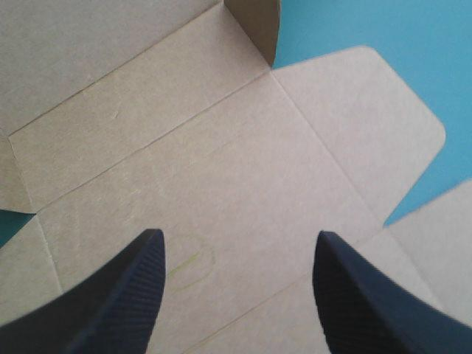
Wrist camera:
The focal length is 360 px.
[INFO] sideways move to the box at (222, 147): 1.5 centimetres left
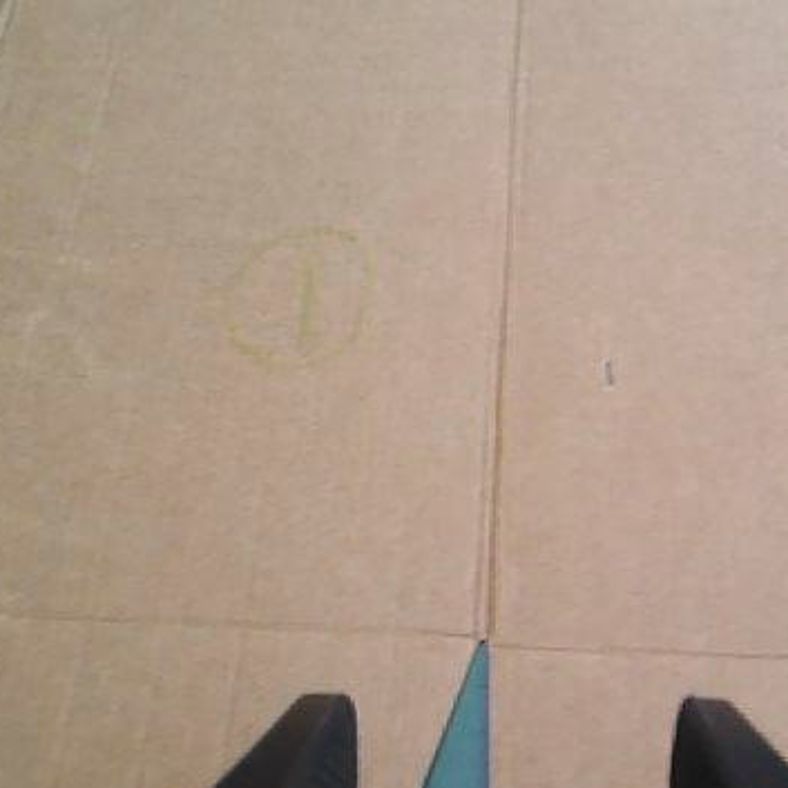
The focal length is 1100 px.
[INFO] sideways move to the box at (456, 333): 1.6 centimetres left
